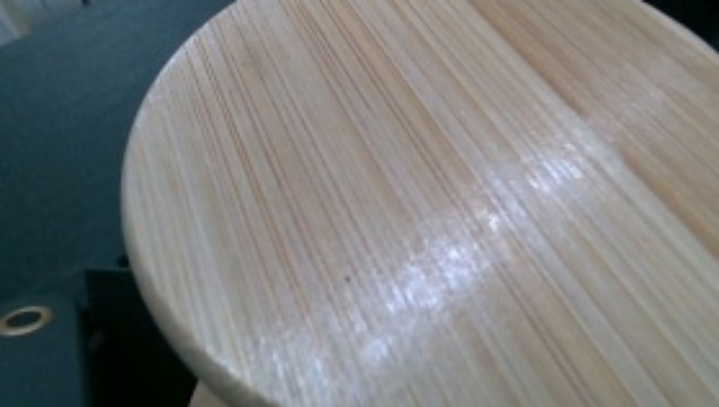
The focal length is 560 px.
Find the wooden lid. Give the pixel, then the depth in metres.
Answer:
(467, 202), 0.070 metres

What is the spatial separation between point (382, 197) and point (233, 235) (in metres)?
0.019

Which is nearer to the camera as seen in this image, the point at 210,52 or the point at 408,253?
the point at 408,253

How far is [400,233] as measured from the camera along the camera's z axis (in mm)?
68

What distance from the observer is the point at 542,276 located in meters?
0.064

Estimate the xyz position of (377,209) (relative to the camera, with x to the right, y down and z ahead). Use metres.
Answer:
(0.002, 0.001, 0.070)

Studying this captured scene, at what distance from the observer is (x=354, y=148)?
75 millimetres

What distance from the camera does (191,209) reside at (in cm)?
7.0

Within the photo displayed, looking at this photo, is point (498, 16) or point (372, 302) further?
point (498, 16)

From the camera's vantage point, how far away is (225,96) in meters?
0.082

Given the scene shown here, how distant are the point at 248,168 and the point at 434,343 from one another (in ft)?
0.108

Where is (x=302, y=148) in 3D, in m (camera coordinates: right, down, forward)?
(-0.008, -0.008, 0.076)

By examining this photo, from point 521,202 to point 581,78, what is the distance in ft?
0.086

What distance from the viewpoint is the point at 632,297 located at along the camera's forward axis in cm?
6.2

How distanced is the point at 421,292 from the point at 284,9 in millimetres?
57

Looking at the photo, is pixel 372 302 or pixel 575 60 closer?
pixel 372 302

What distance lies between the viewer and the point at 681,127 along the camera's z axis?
77 mm

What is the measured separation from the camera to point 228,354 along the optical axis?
5.9cm
